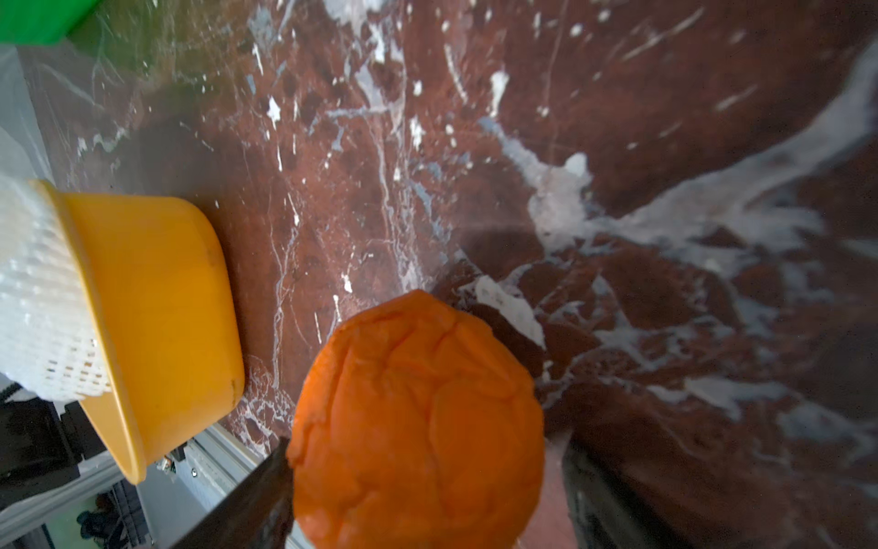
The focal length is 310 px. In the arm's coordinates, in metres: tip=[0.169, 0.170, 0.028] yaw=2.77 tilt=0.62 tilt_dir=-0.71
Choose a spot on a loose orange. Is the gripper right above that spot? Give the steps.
Loose orange: at (417, 417)
Going straight down, the gripper lands at: (430, 452)
Error right in the image ≈ 0.007 m (measured parallel to the ground, though from here the point appears left of the landing spot)
Error up in the image ≈ 0.025 m
Image right, in the arm's axes = (cos(yaw), sin(yaw)) = (cos(2.77), sin(2.77)) = (-0.932, 0.363)
Image up, in the arm's axes = (-sin(yaw), cos(yaw)) = (-0.363, -0.932)
Move = error right · image right + error up · image up = 0.007 · (-0.932, 0.363) + 0.025 · (-0.363, -0.932) = (-0.016, -0.021) m
New position = tip + move = (0.169, 0.170) + (-0.016, -0.021) = (0.153, 0.149) m
Distance to move = √((-0.016)² + (-0.021)²) = 0.026 m
Lined up (within 0.02 m)? 0.026 ≥ 0.02, so no
